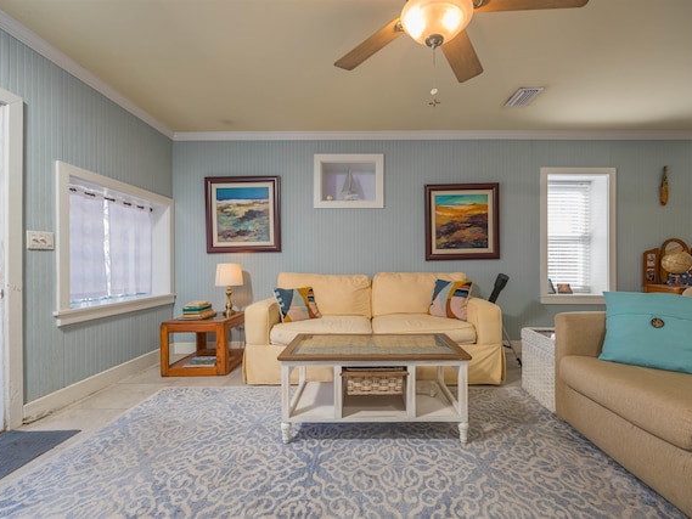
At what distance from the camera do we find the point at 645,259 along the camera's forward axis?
11.0 feet

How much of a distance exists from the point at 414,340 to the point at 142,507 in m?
1.56

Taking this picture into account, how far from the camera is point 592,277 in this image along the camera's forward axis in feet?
11.7

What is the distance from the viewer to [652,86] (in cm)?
248

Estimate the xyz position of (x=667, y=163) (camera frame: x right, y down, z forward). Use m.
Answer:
(3.66, -1.09, 3.38)

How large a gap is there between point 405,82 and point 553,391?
8.25 feet

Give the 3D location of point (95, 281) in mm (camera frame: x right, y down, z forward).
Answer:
(-2120, 187, 2637)

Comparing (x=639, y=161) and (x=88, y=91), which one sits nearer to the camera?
(x=88, y=91)

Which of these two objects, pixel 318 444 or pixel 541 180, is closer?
pixel 318 444

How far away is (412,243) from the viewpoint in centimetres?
347

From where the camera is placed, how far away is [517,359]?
2.83 metres

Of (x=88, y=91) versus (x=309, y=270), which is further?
(x=309, y=270)

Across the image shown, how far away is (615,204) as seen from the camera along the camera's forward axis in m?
3.39

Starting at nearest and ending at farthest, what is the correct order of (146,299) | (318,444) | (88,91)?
(318,444) → (88,91) → (146,299)

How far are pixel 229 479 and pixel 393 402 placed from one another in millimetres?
927

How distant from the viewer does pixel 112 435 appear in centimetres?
181

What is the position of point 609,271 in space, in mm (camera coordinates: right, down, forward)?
(2984, 139, 3372)

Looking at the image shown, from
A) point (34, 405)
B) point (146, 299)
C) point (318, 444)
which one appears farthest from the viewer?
point (146, 299)

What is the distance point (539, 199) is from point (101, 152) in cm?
431

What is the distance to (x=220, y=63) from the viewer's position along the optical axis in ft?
7.36

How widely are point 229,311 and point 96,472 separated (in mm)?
1712

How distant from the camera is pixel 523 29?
188 cm

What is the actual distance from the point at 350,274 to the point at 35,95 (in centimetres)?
283
